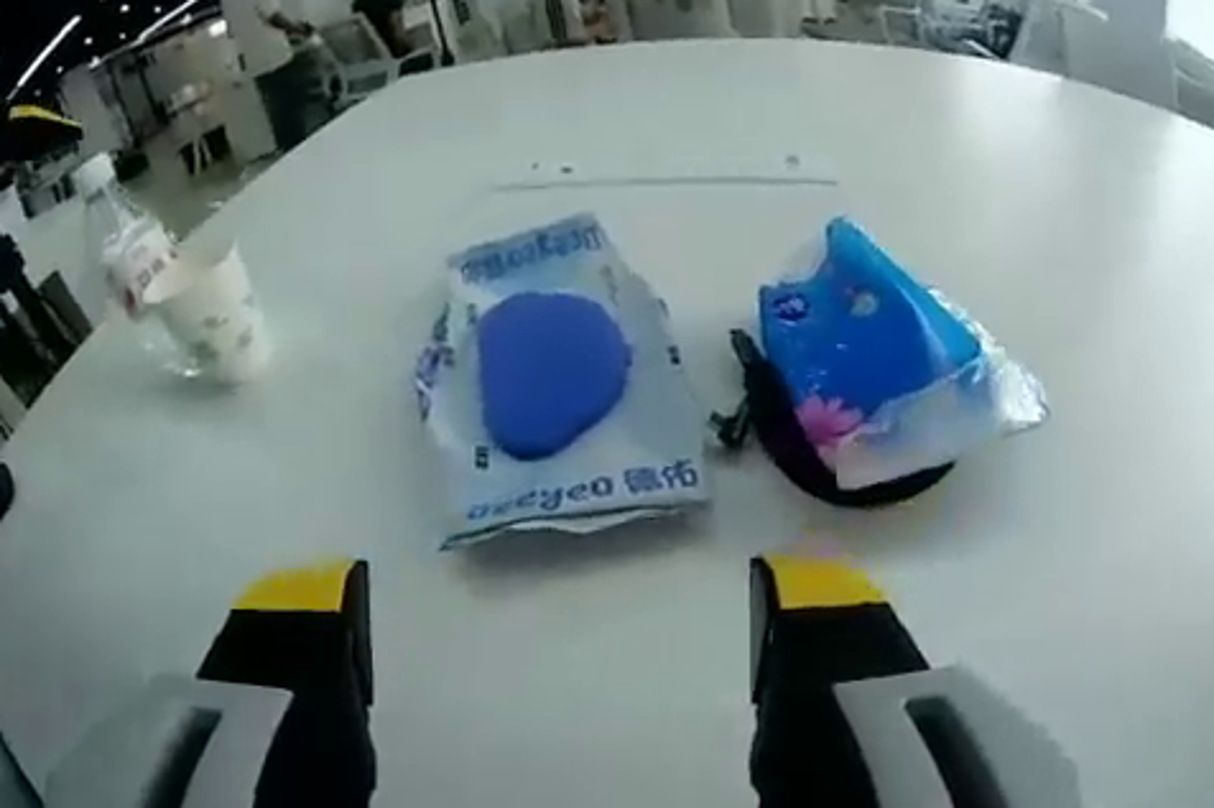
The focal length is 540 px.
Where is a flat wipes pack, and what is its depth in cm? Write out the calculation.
Position in the image: (559, 375)
Opposite edges: (420, 405), (680, 355)
Size in pixels = √((680 − 420)² + (405 − 355)²) = 265 px
Actual size ≈ 12.5 cm
Depth = focal length × actual size ÷ size in pixels = 540 × 12.5 ÷ 265 = 25.5 cm
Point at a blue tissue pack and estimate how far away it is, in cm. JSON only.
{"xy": [888, 358], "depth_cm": 17.1}
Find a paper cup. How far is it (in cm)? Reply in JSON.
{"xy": [212, 314], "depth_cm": 27.7}
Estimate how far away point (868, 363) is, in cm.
17.8
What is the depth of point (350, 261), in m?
0.411
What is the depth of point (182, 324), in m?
0.270
